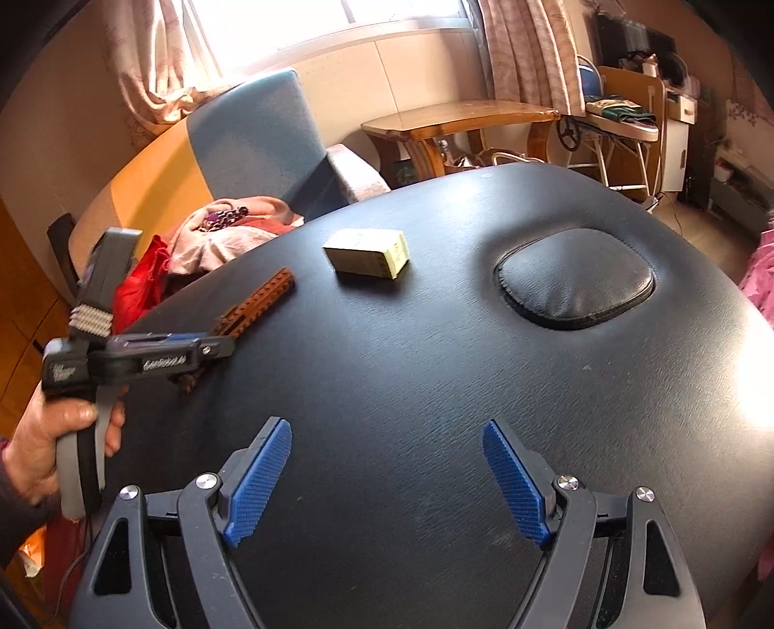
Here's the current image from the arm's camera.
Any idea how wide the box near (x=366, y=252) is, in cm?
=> 4.3
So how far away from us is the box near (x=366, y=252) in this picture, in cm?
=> 24.5
